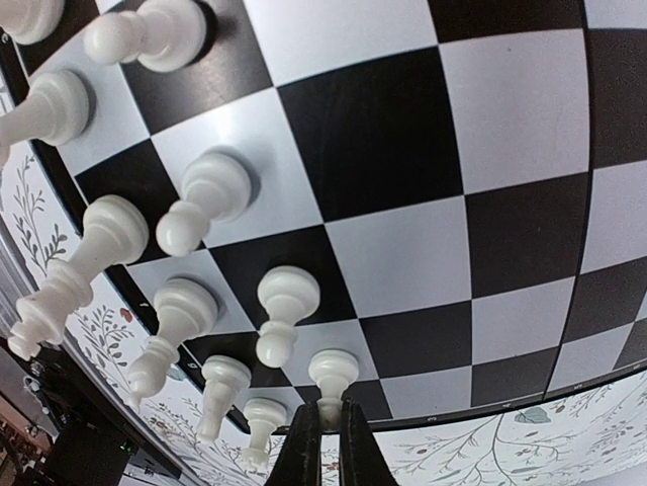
> Determine the displacement, expressed in the gripper frame, that brings the fingertips to the white pawn at (216, 184).
a. 1 inch to the right; 3 inches up; 0 inches forward
b. 1 inch to the right; 3 inches down; 0 inches forward
c. 1 inch to the left; 3 inches down; 0 inches forward
d. 1 inch to the left; 3 inches up; 0 inches forward
d.
